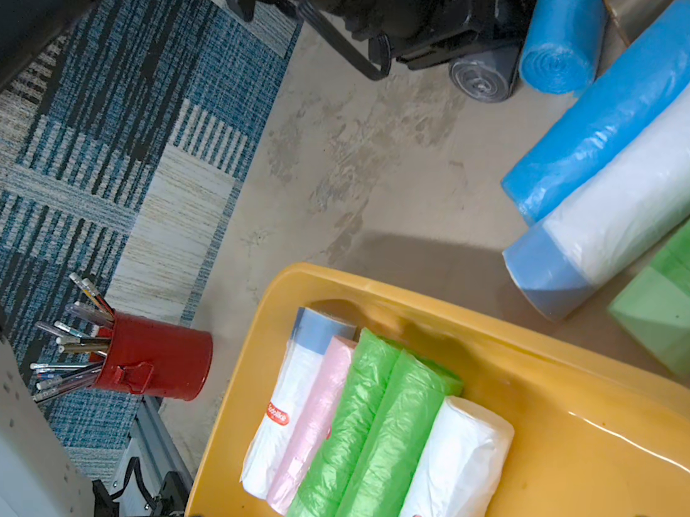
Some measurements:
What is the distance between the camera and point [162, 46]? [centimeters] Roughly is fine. It's 71 centimeters away.
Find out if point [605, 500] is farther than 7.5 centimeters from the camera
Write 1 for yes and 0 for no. 1
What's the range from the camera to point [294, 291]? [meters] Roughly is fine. Estimated at 0.36 meters.
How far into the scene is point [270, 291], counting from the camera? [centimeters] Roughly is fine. Maybe 36 centimeters.
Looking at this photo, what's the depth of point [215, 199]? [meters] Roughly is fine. 0.78 meters from the camera.
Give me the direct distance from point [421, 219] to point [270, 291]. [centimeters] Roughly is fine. 14 centimeters or so.
